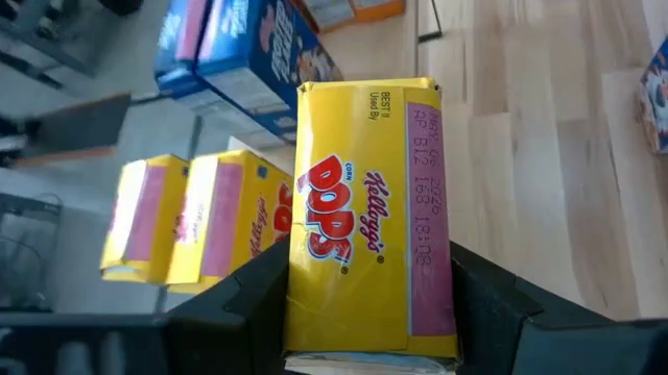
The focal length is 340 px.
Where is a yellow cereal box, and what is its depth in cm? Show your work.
Pixel: (370, 286)
Edge pixels: (369, 82), (372, 351)
Size in pixels = √((372 - 369)² + (351 - 82)²) = 269 px
True size ≈ 6.6 cm
Distance from the camera = focal length × true size / size in pixels = 340 × 6.6 / 269 = 8.3 cm
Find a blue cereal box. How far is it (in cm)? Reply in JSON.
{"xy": [263, 55], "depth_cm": 21.0}
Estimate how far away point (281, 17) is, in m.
0.227
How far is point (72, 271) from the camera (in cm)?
208.9
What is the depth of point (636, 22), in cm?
35.1
